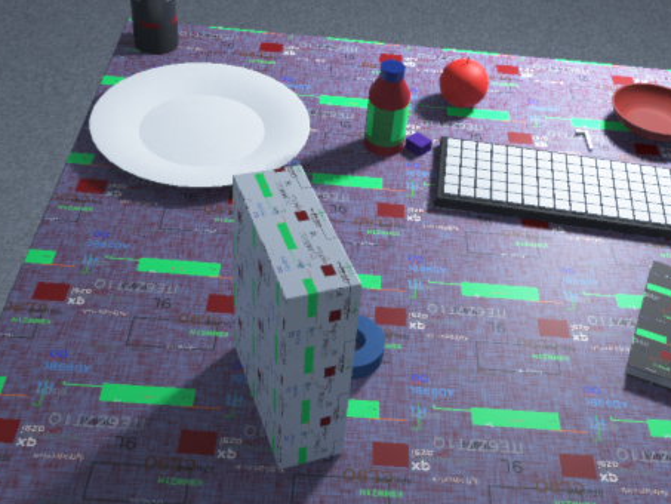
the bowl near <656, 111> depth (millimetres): 1261
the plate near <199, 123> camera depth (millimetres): 1165
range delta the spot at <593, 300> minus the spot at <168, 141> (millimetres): -152
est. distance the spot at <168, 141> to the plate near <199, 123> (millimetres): 53
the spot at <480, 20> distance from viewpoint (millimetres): 2759
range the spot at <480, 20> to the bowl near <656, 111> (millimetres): 1580
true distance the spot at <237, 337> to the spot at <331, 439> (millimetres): 145
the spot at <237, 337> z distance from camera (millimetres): 876
